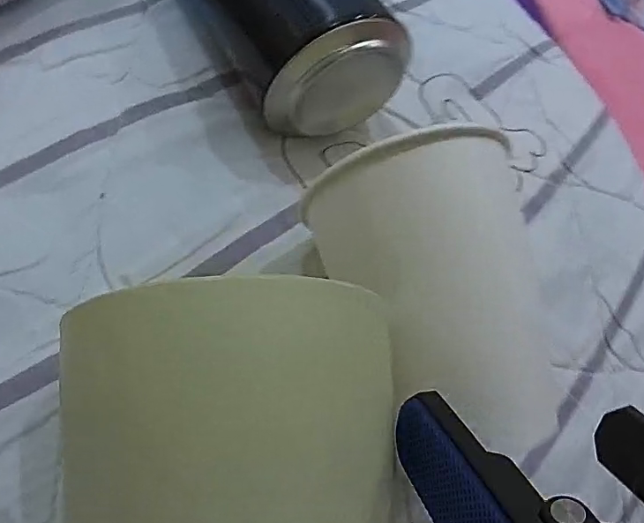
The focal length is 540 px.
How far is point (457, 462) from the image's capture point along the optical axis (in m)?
0.093

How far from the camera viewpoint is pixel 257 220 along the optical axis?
18.9cm

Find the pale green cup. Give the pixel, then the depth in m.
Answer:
(224, 507), 0.087 m

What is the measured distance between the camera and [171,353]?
92 mm

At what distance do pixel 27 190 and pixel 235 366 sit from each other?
0.383ft

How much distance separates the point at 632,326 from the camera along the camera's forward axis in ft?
0.758

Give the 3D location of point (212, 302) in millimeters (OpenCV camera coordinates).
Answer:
(-19, 7, 94)

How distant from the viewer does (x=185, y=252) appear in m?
0.174

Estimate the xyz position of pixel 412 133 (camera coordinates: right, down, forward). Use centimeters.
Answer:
(2.4, -3.2, 13.5)

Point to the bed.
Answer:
[22, 153]

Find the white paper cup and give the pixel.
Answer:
[437, 260]

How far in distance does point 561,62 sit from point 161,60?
0.845 ft

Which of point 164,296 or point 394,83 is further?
point 394,83

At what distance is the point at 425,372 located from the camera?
13.2 centimetres

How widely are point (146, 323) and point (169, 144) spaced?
114 millimetres

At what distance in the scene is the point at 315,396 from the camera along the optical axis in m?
0.098

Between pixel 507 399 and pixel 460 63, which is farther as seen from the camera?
pixel 460 63

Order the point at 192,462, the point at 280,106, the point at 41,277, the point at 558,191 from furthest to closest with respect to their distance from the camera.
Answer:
the point at 558,191 → the point at 280,106 → the point at 41,277 → the point at 192,462

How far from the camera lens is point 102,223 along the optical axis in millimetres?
168
